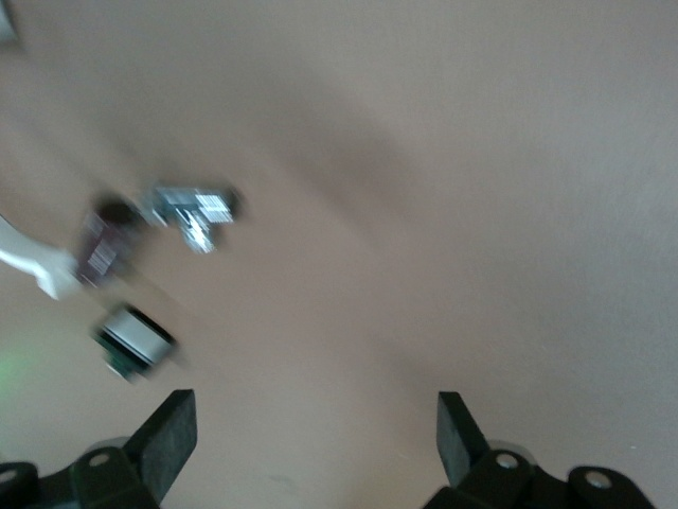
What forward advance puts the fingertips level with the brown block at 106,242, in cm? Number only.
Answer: 10.5
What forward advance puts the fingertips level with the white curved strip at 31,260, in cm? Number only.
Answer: 14.0
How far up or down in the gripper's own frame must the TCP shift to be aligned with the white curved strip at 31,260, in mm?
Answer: up: 49
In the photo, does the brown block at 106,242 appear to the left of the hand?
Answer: Yes.
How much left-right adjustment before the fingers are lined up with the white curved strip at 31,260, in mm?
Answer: left: 219
